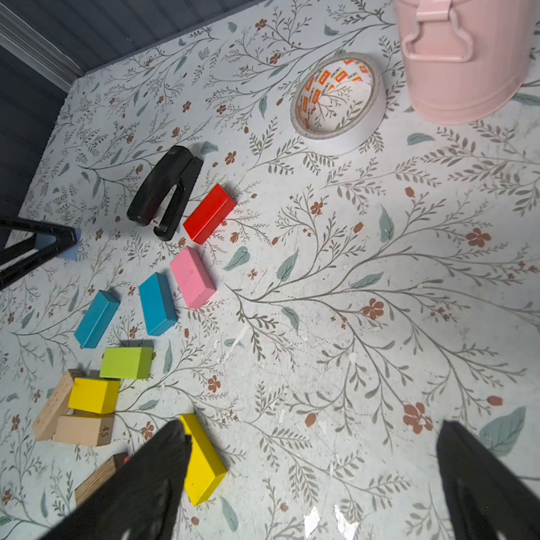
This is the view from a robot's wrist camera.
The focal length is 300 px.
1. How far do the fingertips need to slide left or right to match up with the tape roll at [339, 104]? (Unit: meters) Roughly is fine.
0.02 m to the right
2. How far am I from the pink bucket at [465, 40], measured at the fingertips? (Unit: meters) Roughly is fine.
approximately 0.22 m
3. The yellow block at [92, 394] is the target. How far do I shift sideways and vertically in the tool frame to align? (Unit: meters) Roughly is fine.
0.24 m to the left / 0.17 m down
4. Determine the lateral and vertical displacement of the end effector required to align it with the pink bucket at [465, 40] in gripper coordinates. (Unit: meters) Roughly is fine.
0.09 m to the right / 0.12 m up
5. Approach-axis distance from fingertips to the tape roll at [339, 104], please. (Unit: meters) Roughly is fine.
approximately 0.29 m
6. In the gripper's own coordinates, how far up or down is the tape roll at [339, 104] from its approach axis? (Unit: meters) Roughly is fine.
0.09 m up
